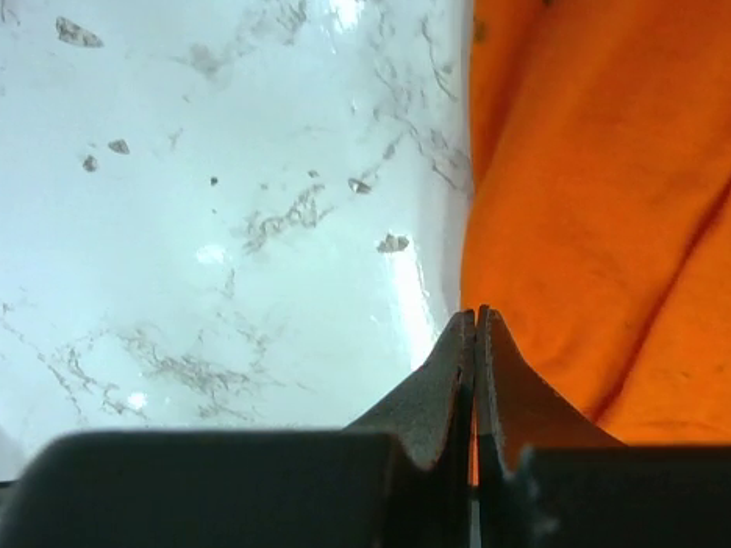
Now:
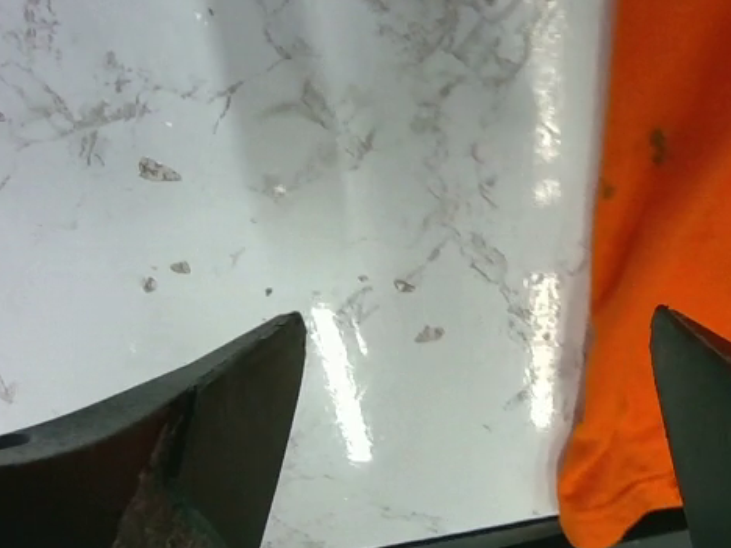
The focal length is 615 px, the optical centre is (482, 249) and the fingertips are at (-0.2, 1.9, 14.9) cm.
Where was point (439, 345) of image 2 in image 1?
[404, 257]
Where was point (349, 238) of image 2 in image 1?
[292, 125]
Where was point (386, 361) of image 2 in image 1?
[348, 270]
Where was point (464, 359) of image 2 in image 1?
[433, 276]
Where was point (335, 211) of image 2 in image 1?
[273, 93]
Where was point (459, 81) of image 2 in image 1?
out of view
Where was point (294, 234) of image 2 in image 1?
[233, 117]
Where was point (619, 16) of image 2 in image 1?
out of view
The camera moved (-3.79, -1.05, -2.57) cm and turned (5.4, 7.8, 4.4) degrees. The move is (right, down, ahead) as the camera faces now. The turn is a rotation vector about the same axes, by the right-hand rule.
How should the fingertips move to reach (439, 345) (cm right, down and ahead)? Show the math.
In image 1: (404, 257)
Lens distortion: small
Corrected for the turn = (404, 257) rotated by (-5.4, -7.8, -4.4) degrees = (319, 326)
Disparity in x = 319 − 439 = -120 px
Pixels from centre = 319 − 482 = -163 px
Depth = (focal length × move right − pixels from centre × move ahead) / disparity = (615 × (-3.79) − (-163) × (-2.57)) / (-120) = (-2330.85 − 418.91) / (-120) = -2749.76 / (-120) = 22.9 cm
Right of the camera = (x − centre x) × depth / focal length = (439 − 482) × 22.9 / 615 = -1.6 cm
Down from the camera = (y − centre y) × depth / focal length = (345 − 249) × 22.9 / 615 = 3.6 cm
Offset = (right, down, depth) − fingertips = (-1.6, 3.6, 22.9) − (-0.2, 1.9, 14.9) = (-1.4, 1.7, 8.0) cm
If I closed now, would that point be between the fingertips? no
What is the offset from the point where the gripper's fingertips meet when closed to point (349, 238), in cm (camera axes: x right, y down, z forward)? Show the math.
In image 1: (292, 125)
Lens distortion: small
Corrected for the turn = (292, 125) rotated by (-5.4, -7.8, -4.4) degrees = (192, 198)
Disparity in x = 192 − 349 = -157 px
Pixels from centre = 192 − 482 = -290 px
Depth = (focal length × move right − pixels from centre × move ahead) / disparity = (615 × (-3.79) − (-290) × (-2.57)) / (-157) = (-2330.85 − 745.3) / (-157) = -3076.15 / (-157) = 19.6 cm
Right of the camera = (x − centre x) × depth / focal length = (349 − 482) × 19.6 / 615 = -4.2 cm
Down from the camera = (y − centre y) × depth / focal length = (238 − 249) × 19.6 / 615 = -0.4 cm
Offset = (right, down, depth) − fingertips = (-4.2, -0.4, 19.6) − (-0.2, 1.9, 14.9) = (-4.0, -2.3, 4.7) cm
If I closed now, would that point be between the fingertips? no
